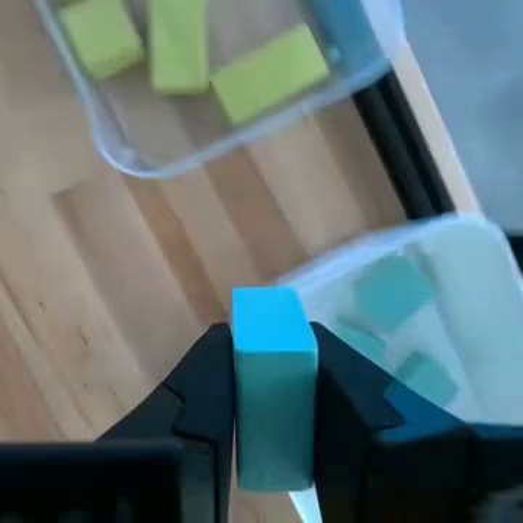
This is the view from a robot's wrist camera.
Q: Can you tell whether the yellow-green block near <269, 74> is broader than 10 mm?
A: Yes.
Q: Please estimate the real-world length of the yellow-green block near <269, 74>, taking its longest visible dimension. Give it in mm.
A: About 61 mm.
Q: Can you see whether the teal block near <272, 331> or the yellow-green block near <269, 74> is farther from the camera?
A: The yellow-green block.
